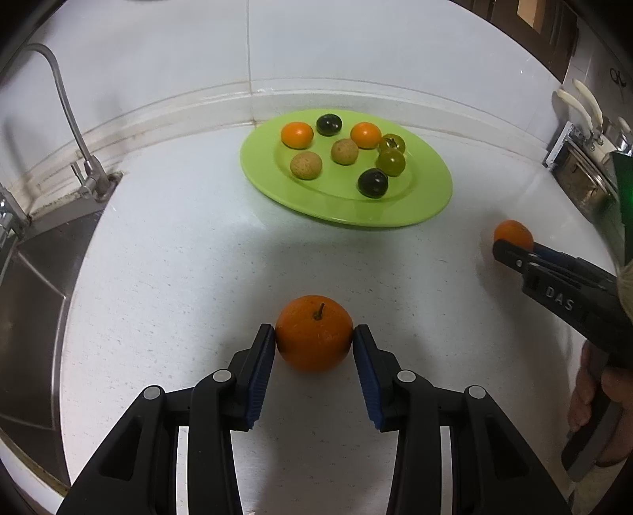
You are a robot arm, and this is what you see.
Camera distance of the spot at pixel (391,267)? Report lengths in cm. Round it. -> The depth is 17 cm.
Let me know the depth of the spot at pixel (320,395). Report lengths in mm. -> It's 122 mm away.
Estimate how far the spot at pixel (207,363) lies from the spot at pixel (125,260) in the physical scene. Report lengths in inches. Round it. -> About 5 in apart.
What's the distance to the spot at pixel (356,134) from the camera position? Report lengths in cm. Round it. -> Somewhere near 23 cm.
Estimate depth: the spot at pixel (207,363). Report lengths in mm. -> Roughly 126 mm from the viewpoint.
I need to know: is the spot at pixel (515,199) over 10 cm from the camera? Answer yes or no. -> Yes
